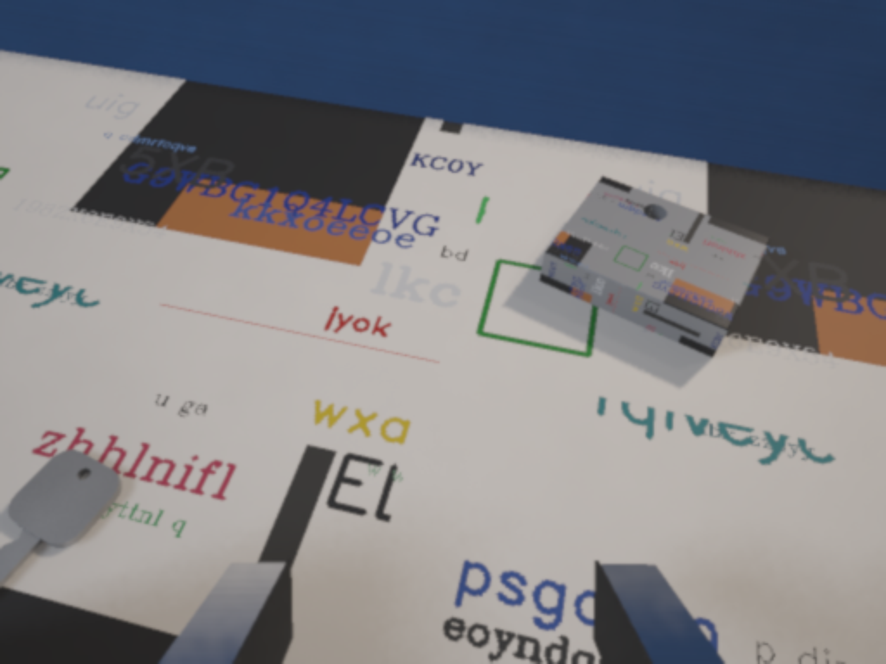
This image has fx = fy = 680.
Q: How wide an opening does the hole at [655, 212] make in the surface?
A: 9 mm
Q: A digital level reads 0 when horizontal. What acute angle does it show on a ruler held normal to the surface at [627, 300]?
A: 0 degrees
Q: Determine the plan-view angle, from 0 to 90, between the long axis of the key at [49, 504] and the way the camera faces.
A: 26 degrees
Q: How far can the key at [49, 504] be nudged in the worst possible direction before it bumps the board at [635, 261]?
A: 163 mm
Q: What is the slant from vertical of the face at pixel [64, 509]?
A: 90 degrees
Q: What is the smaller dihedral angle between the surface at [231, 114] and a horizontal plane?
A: 0 degrees
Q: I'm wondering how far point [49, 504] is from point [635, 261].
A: 211 mm
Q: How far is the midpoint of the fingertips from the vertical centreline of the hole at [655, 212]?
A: 189 mm
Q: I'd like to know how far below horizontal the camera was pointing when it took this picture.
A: 51 degrees
